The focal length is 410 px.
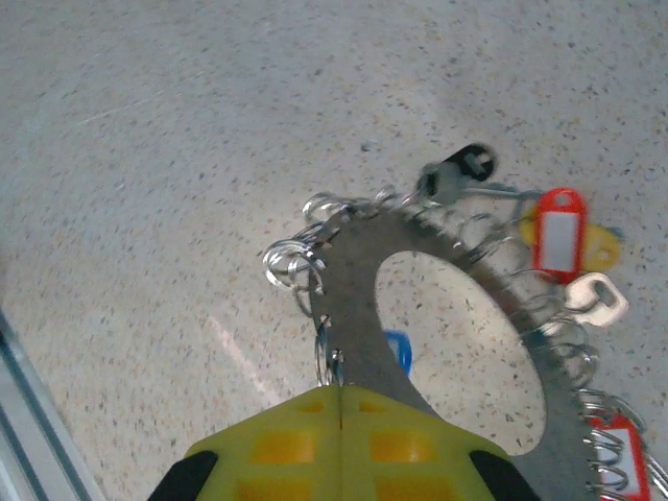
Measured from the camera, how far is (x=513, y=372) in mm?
208

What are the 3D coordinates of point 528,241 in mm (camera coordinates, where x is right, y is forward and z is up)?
(102, 214, 7)

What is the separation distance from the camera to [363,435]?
6.8cm

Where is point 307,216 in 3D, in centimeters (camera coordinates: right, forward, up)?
(-1.7, 25.4, 2.4)

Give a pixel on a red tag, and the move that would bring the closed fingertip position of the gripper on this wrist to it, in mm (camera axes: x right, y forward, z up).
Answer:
(561, 230), offset (113, 114, 47)

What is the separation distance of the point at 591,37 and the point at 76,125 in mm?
363

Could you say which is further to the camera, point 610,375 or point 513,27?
point 513,27

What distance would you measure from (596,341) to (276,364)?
0.17m

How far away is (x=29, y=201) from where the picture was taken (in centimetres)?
32.7

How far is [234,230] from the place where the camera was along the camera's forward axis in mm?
268

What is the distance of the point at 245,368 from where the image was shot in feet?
0.82

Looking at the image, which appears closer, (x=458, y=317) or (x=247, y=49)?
(x=458, y=317)

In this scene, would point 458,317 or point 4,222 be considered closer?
point 458,317

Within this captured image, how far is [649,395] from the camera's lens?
0.622 ft

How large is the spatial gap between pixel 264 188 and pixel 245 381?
12.2cm

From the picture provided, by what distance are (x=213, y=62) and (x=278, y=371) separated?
221mm

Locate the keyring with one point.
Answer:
(355,273)

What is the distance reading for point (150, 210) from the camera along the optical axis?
0.951ft

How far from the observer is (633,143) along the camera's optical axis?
0.21 m
